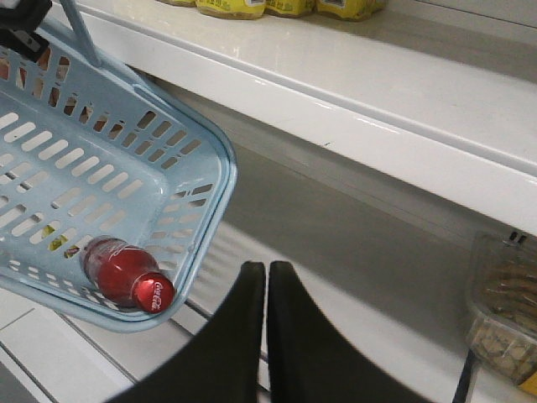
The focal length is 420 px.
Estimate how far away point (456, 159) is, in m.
0.240
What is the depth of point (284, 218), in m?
0.640
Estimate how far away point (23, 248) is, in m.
0.388
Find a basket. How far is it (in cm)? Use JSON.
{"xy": [50, 168], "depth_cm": 43.0}
